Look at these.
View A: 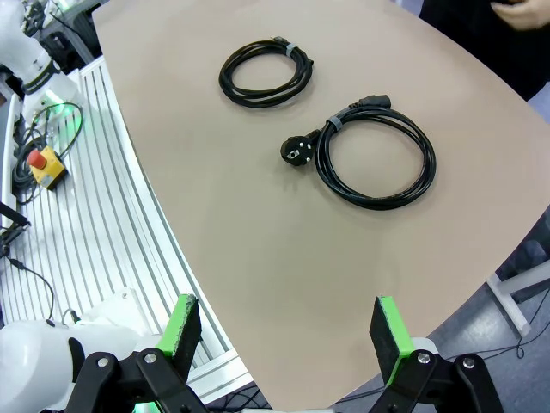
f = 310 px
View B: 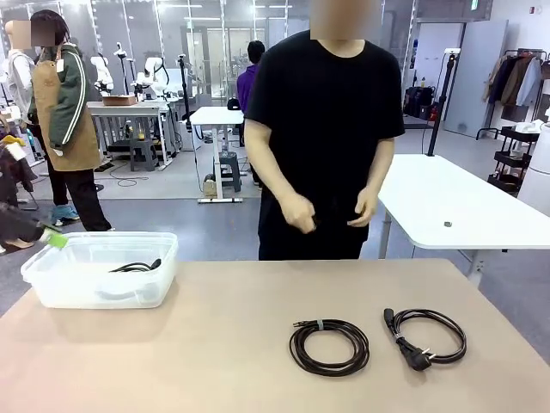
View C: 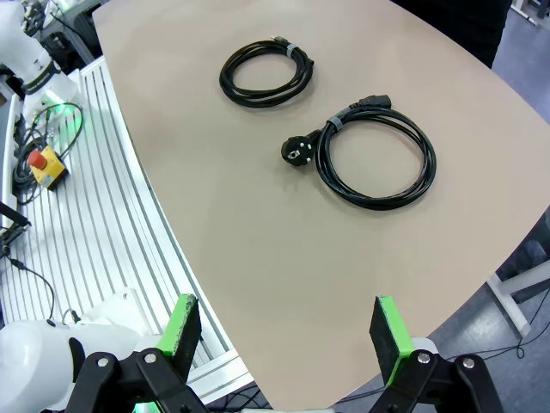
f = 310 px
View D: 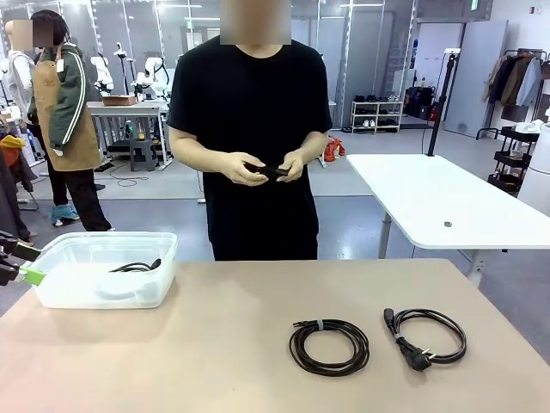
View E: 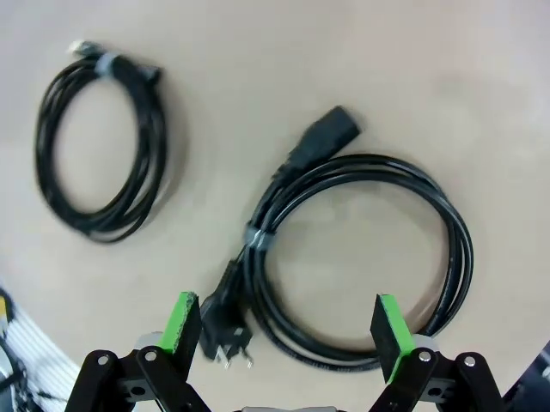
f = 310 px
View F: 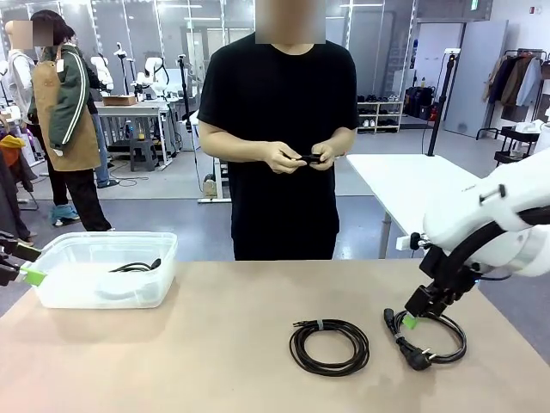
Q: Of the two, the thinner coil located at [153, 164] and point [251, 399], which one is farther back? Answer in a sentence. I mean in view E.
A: Point [251, 399] is deeper.
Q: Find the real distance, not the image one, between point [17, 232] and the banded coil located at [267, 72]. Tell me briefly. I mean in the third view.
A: Estimated: 26.5 in.
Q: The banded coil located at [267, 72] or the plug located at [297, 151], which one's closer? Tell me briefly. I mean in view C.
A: Closer: the plug
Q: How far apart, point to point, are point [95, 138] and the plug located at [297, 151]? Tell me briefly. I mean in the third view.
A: roughly 23.1 in
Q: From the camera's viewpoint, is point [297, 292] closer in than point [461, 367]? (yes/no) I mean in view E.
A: No
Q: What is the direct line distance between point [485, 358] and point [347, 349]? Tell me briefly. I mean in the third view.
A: Estimated: 43.5 in.
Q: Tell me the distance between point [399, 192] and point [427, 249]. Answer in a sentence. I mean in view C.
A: The distance is about 3.0 in.
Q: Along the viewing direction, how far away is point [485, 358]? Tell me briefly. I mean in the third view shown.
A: Depth: 37.7 in.
